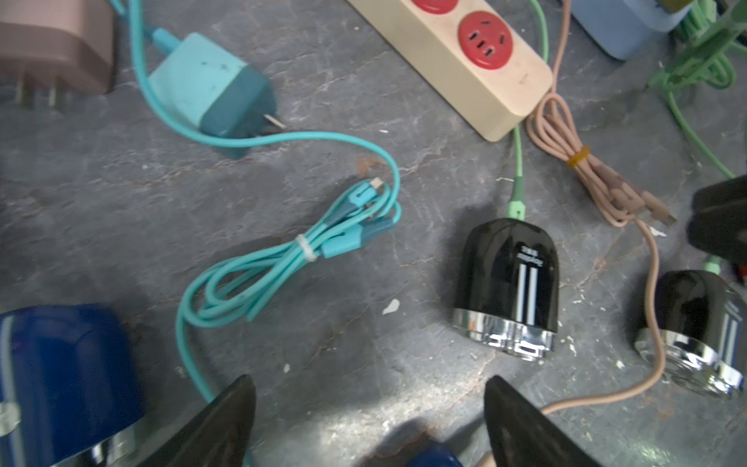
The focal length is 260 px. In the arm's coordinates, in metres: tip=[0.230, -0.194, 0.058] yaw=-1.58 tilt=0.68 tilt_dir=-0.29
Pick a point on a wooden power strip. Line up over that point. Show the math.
Wooden power strip: pixel (455, 39)
Where the gripper would land: (350, 350)
Error right in the picture ≈ 0.057 m
Error up in the picture ≈ 0.170 m
Picture right, in the arm's axes = (cos(yaw), sin(yaw)) = (cos(-1.58), sin(-1.58)) = (-0.009, -1.000)
Picture up, in the arm's axes = (-sin(yaw), cos(yaw)) = (1.000, -0.009)
Move = error right × picture right + error up × picture up = 0.057 × (-0.009, -1.000) + 0.170 × (1.000, -0.009) = (0.169, -0.059) m
Goal = tip + move = (0.230, -0.194) + (0.169, -0.059) = (0.399, -0.253) m
Length of the move = √(0.169² + (-0.059)²) = 0.179 m
Lined up already (within 0.02 m)? 0.179 ≥ 0.02, so no
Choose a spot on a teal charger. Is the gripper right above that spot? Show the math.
Teal charger: pixel (208, 88)
Where the gripper would land: (350, 350)
Error right in the picture ≈ -0.073 m
Error up in the picture ≈ 0.121 m
Picture right, in the arm's axes = (cos(yaw), sin(yaw)) = (cos(-1.58), sin(-1.58)) = (-0.009, -1.000)
Picture up, in the arm's axes = (-sin(yaw), cos(yaw)) = (1.000, -0.009)
Move = error right × picture right + error up × picture up = -0.073 × (-0.009, -1.000) + 0.121 × (1.000, -0.009) = (0.122, 0.072) m
Goal = tip + move = (0.230, -0.194) + (0.122, 0.072) = (0.352, -0.122) m
Length of the move = √(0.122² + 0.072²) = 0.142 m
Lined up (within 0.02 m)? 0.142 ≥ 0.02, so no
